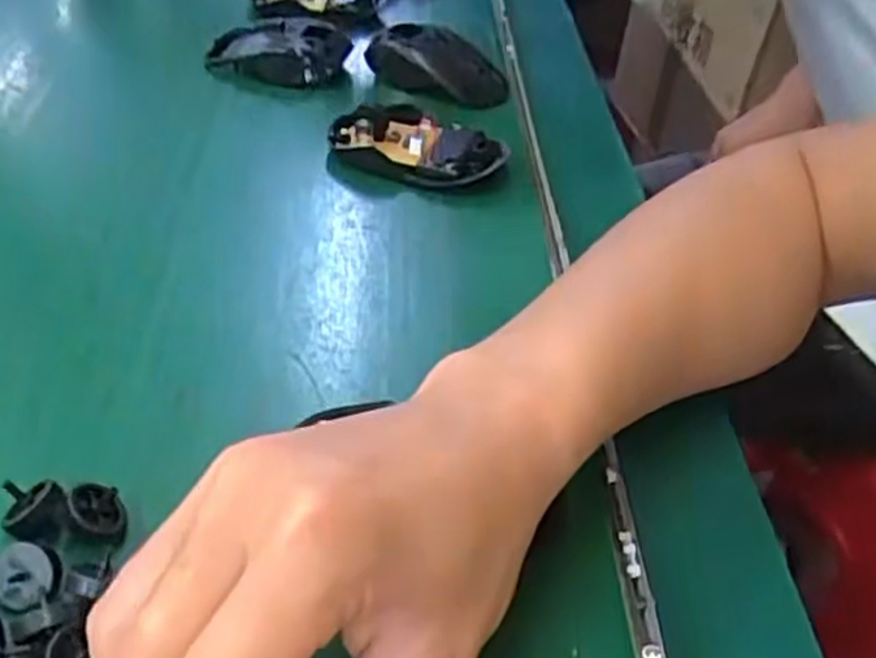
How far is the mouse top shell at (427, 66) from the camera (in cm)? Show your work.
Edges: (365, 49), (508, 85)
Real size ~ 8.9 cm
Apparent size = sqrt((508 - 365)**2 + (85 - 49)**2) = 147 px
Focal length ~ 890 px
Depth = focal length * real size / apparent size = 890 * 8.9 / 147 = 53.9 cm
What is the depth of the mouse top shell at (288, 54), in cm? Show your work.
Edges: (207, 51), (344, 71)
Real size ~ 8.4 cm
Apparent size = sqrt((344 - 207)**2 + (71 - 51)**2) = 138 px
Depth = focal length * real size / apparent size = 890 * 8.4 / 138 = 54.2 cm
